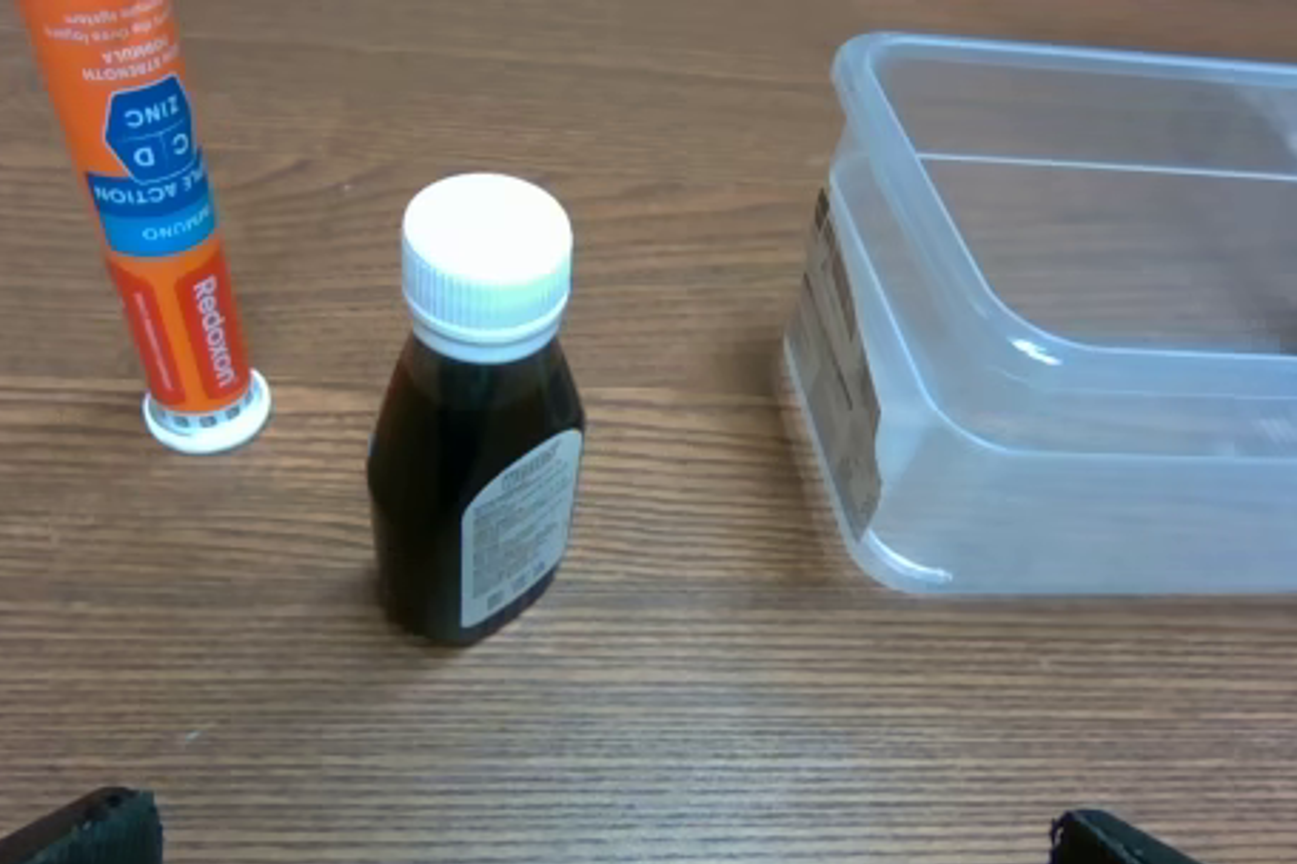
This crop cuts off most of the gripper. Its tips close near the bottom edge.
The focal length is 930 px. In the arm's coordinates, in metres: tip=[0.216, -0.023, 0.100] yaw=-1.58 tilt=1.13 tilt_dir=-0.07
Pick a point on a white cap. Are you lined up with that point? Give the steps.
White cap: at (486, 232)
Where the gripper would land if lowered vertically: below the image
Gap right in the image ≈ -0.020 m
Gap up in the image ≈ 0.102 m
Image right, in the arm's axes = (cos(yaw), sin(yaw)) = (cos(-1.58), sin(-1.58)) = (-0.009, -1.000)
Image up, in the arm's axes = (-sin(yaw), cos(yaw)) = (1.000, -0.009)
Move = gap right × image right + gap up × image up = -0.020 × (-0.009, -1.000) + 0.102 × (1.000, -0.009) = (0.102, 0.019) m
New position = tip + move = (0.216, -0.023) + (0.102, 0.019) = (0.318, -0.004) m
Length of the move = √(0.102² + 0.019²) = 0.104 m
Lined up (within 0.02 m)? 0.104 ≥ 0.02, so no
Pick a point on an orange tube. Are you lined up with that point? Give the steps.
Orange tube: at (155, 158)
Where the gripper would land if lowered vertically: below the image
Gap right in the image ≈ -0.091 m
Gap up in the image ≈ 0.145 m
Image right, in the arm's axes = (cos(yaw), sin(yaw)) = (cos(-1.58), sin(-1.58)) = (-0.009, -1.000)
Image up, in the arm's axes = (-sin(yaw), cos(yaw)) = (1.000, -0.009)
Move = gap right × image right + gap up × image up = -0.091 × (-0.009, -1.000) + 0.145 × (1.000, -0.009) = (0.146, 0.090) m
New position = tip + move = (0.216, -0.023) + (0.146, 0.090) = (0.362, 0.067) m
Length of the move = √(0.146² + 0.090²) = 0.172 m
Lined up (within 0.02 m)? 0.172 ≥ 0.02, so no
